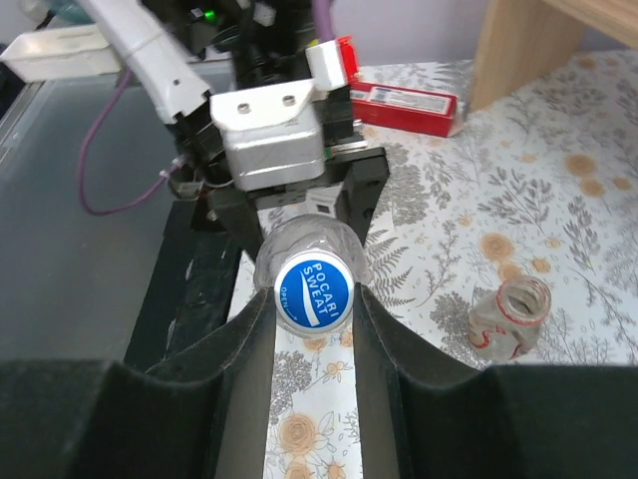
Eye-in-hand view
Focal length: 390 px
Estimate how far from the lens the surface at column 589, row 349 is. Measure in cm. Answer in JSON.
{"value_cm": 41.8}
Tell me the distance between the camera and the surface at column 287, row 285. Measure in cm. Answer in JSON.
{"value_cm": 13.8}
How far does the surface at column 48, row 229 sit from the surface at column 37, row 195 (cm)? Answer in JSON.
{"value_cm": 9.0}
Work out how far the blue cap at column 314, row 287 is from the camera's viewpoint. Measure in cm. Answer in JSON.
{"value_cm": 13.8}
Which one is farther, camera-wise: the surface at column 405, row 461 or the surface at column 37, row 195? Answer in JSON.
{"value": "surface at column 37, row 195"}
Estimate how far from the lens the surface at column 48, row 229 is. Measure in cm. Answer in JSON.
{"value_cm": 62.9}
